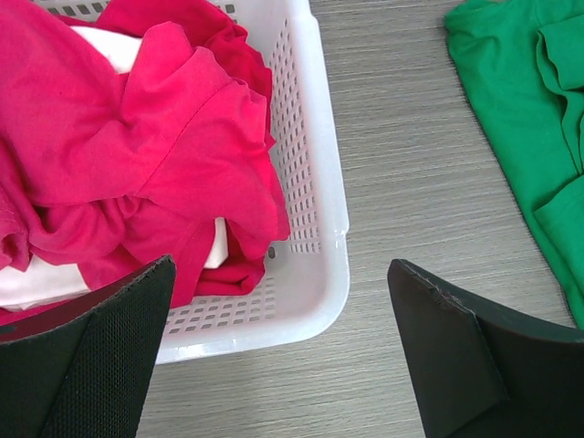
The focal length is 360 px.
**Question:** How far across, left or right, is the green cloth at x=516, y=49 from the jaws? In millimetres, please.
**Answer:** About 210 millimetres to the right.

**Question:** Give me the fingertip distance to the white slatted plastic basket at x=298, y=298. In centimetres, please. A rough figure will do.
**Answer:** 10 centimetres from the fingertips.

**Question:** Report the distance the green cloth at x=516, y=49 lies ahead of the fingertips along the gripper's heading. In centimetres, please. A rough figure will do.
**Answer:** Around 25 centimetres to go.

